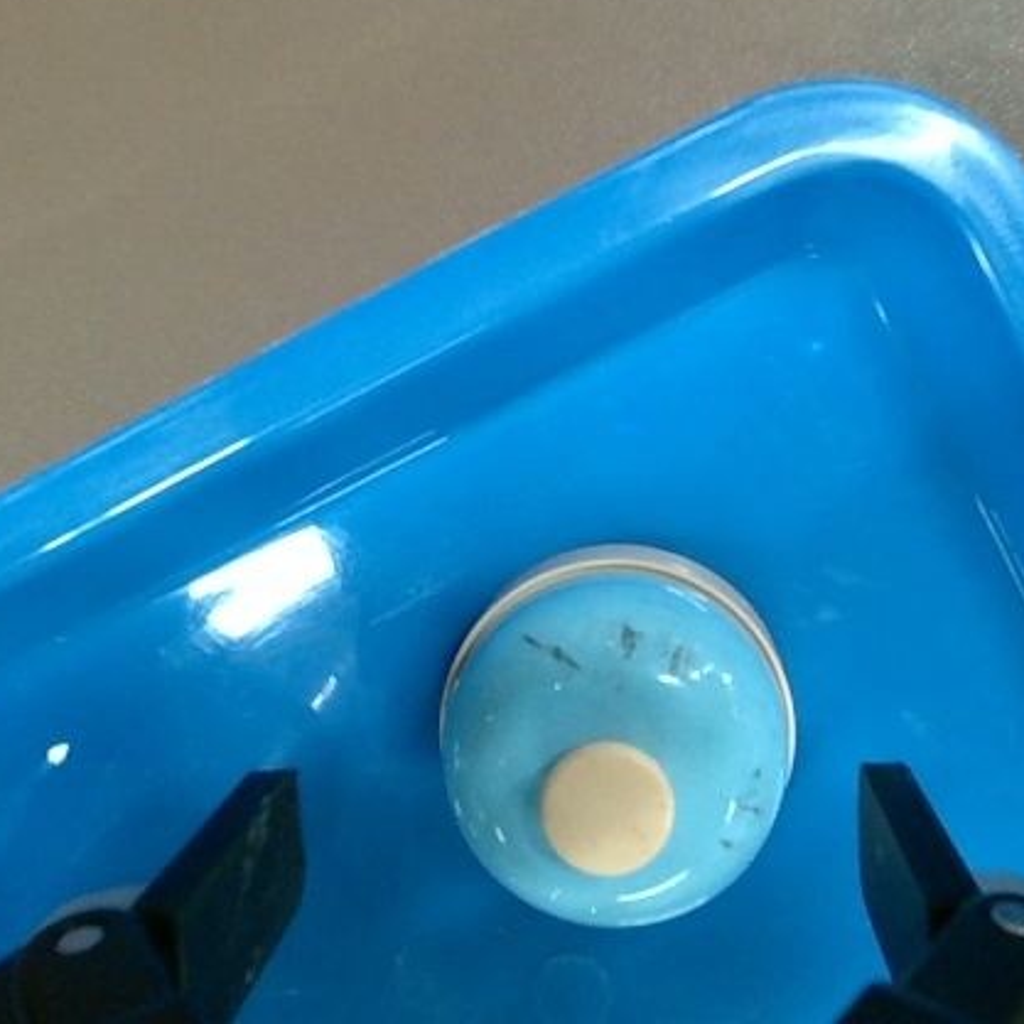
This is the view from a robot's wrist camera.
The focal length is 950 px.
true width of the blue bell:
2.3 in
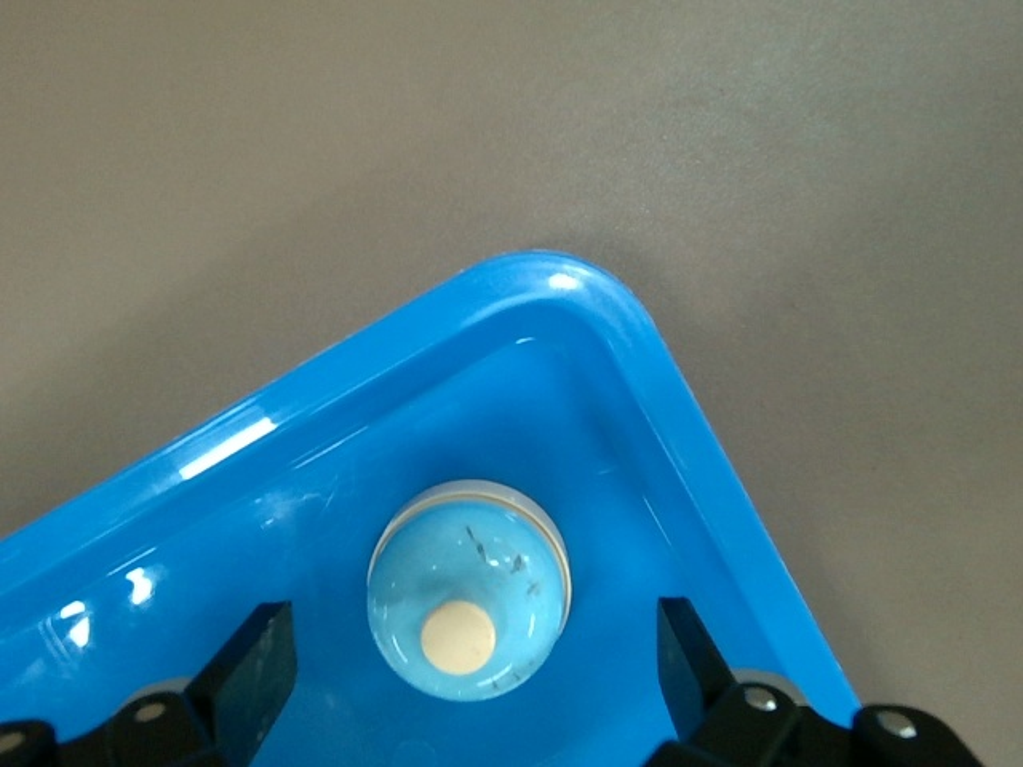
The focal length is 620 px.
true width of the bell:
2.4 in
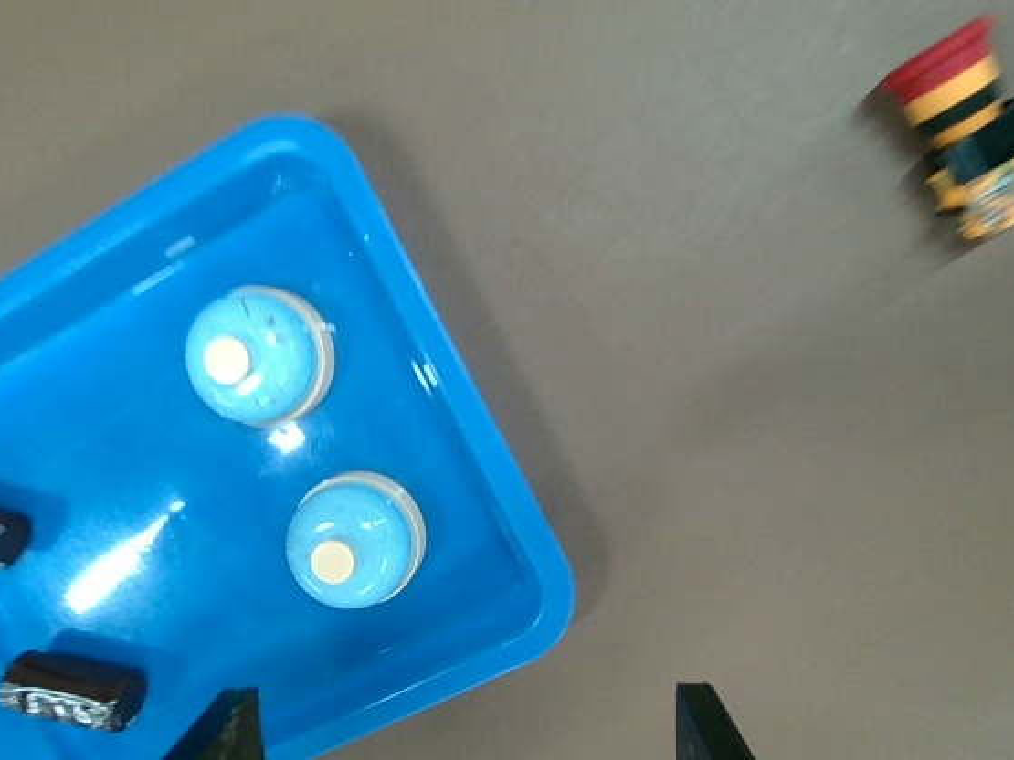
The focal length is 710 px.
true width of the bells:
2.5 in
